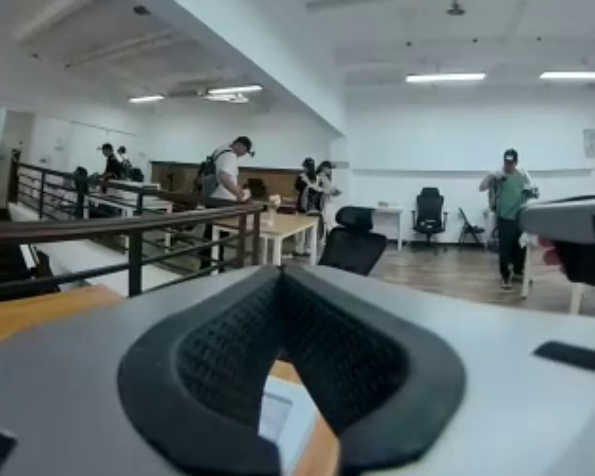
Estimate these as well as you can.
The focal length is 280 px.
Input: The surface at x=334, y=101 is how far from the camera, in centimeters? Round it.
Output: 446
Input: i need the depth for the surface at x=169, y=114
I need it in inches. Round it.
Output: 264
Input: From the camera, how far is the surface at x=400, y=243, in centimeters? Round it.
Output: 567
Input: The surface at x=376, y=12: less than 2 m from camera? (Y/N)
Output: N
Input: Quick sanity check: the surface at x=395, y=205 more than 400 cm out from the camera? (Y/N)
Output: Y
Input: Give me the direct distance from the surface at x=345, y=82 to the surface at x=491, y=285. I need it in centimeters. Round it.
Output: 440
